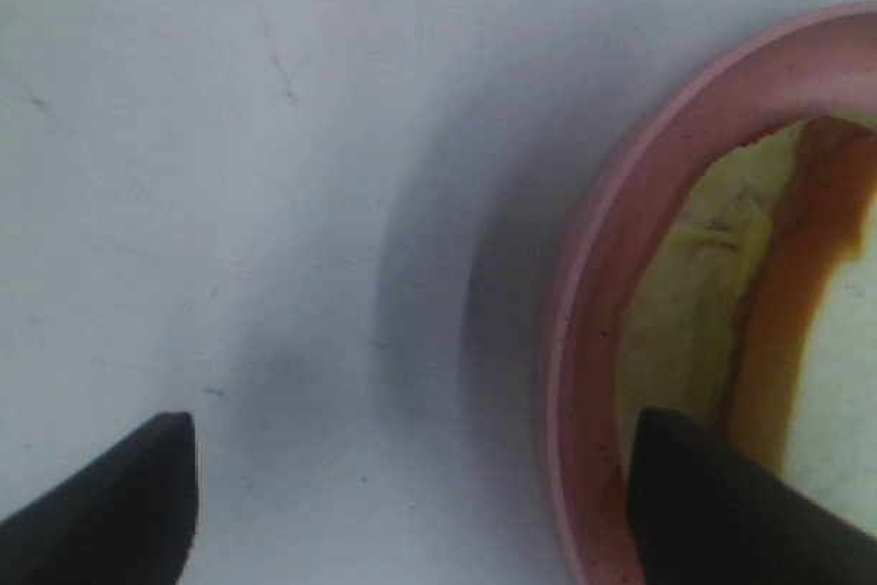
How far is the pink plate at (811,65) beyond where the jaws currently end, along the gripper axis? [cm] Format: JSON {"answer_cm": 10.1}
What side-to-side motion aligns the claw with the pink plate at (811,65)? [cm] Format: JSON Positive means right. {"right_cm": 10.9}
in gripper-cam coordinates, is the pink plate at (811,65) an up move or a down move? Format: JSON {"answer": "up"}
